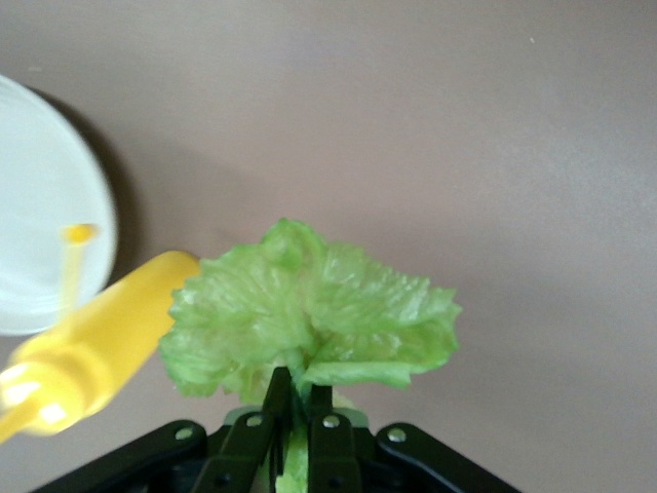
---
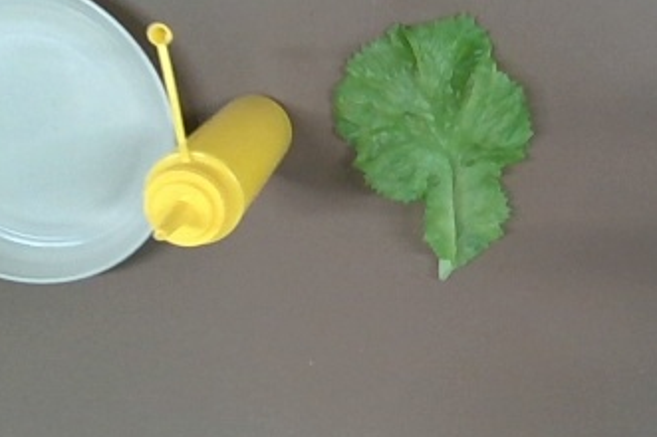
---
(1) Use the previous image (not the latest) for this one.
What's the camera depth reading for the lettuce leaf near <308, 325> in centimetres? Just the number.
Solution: 13.9
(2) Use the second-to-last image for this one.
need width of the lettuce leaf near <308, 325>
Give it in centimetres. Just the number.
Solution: 5.9
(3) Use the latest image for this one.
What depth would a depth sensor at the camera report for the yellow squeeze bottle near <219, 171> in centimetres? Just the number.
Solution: 35.8
